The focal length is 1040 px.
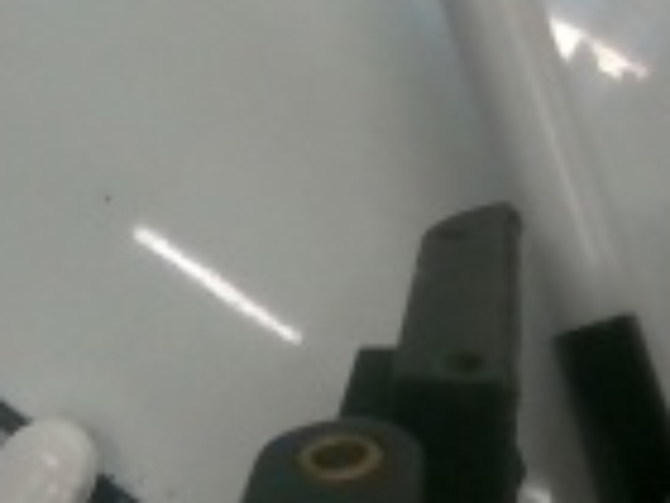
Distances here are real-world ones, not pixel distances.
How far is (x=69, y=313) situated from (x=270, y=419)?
0.031 metres

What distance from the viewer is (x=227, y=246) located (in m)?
0.136

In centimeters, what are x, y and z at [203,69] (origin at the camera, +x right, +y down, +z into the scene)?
(-1.6, -2.3, 13.9)

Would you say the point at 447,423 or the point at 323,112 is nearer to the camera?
the point at 447,423

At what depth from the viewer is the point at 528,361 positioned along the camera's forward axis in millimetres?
105

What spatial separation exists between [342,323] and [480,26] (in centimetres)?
4.0

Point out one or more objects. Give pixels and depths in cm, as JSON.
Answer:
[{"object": "black cap", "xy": [619, 409], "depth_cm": 9.0}]

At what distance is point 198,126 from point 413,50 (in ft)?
0.099

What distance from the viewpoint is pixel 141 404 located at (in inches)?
5.50

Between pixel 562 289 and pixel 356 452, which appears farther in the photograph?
pixel 562 289

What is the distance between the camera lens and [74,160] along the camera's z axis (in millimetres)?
145

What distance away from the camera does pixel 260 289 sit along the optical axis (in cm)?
13.4

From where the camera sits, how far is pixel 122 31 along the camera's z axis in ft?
0.471

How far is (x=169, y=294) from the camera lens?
13.9 centimetres

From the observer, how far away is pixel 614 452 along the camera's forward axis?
91mm

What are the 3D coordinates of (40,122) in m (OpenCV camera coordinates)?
(-0.038, -0.017, 0.147)

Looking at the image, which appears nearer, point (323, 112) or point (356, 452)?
point (356, 452)
